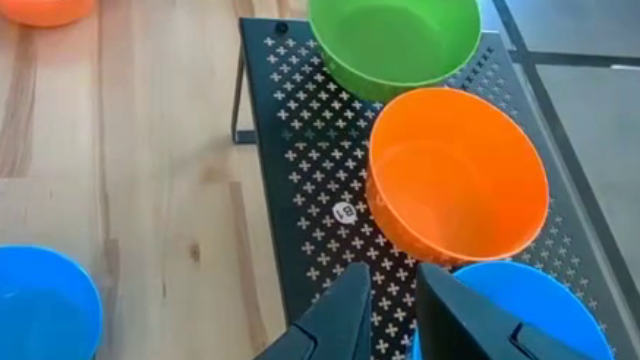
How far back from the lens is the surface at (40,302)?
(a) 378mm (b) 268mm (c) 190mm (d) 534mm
a
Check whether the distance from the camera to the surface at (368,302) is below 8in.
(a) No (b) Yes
b
